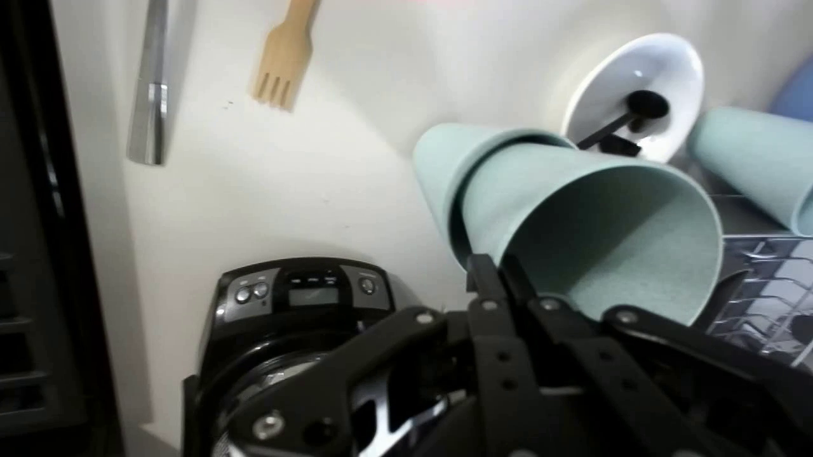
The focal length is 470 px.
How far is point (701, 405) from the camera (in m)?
0.104
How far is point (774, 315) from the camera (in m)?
0.608
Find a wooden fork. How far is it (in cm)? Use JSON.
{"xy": [286, 57], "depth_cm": 30.1}
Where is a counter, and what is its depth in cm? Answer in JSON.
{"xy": [253, 203], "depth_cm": 34.7}
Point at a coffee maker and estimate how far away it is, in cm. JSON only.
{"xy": [304, 279], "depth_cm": 35.1}
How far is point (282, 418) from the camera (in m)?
0.086
